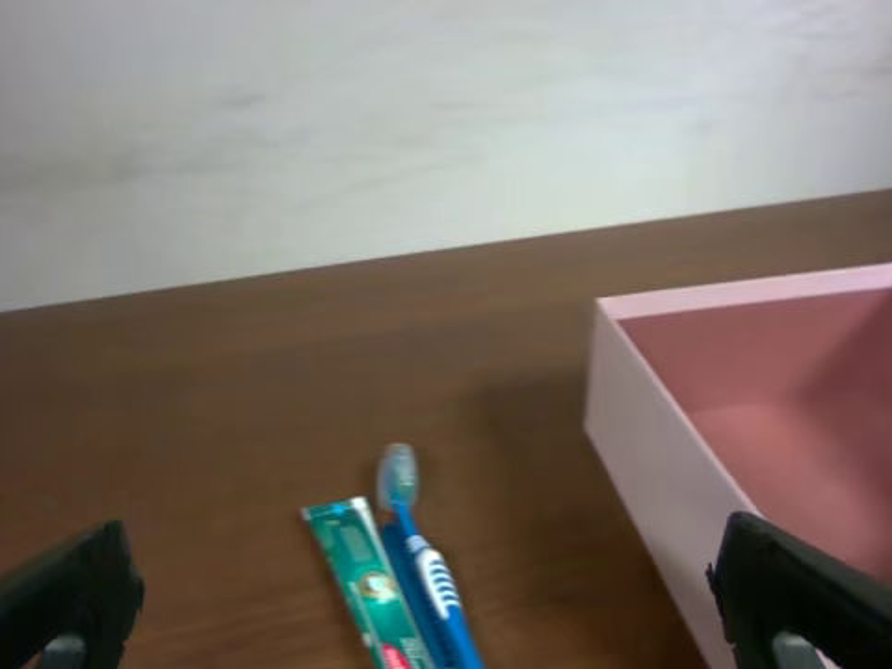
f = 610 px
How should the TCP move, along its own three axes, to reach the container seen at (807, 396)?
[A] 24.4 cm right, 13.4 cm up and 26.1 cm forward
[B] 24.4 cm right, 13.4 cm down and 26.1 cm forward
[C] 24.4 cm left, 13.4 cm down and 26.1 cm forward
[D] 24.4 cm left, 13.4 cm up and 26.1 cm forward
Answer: B
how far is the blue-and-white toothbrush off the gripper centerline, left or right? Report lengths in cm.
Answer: 1.8 cm left
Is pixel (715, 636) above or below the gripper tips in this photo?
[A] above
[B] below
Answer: B
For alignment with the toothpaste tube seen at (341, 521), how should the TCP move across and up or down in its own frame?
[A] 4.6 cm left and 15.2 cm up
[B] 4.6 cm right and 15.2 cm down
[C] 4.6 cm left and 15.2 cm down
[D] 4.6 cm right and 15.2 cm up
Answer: C
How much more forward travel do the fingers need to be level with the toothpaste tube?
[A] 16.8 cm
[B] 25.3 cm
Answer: A
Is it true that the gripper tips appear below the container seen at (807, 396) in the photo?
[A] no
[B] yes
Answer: B
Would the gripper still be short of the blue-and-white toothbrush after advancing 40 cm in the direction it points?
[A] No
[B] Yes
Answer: A
